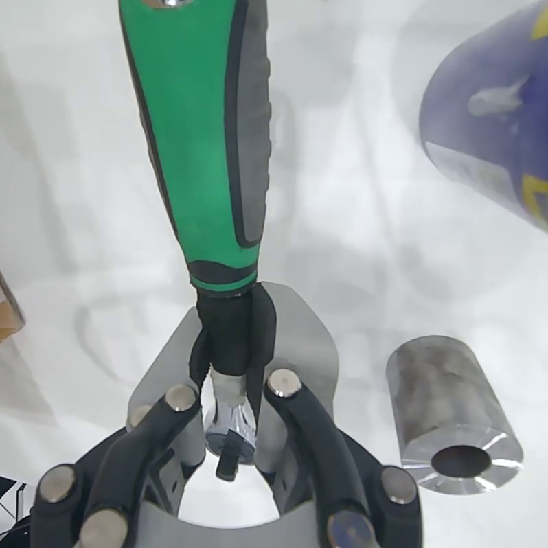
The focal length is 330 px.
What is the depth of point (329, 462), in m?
0.064
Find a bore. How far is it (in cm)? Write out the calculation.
Position in the image: (446, 411)
Opposite edges: (398, 442), (495, 394)
Span in pixels = √((495 − 398)² + (442 − 394)²) = 108 px
Real span ≈ 3.9 cm
Distance from the camera = focal length × real span / span in pixels = 330 × 3.9 / 108 = 11.9 cm
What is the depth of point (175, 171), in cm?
7.0
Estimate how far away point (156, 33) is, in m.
0.058
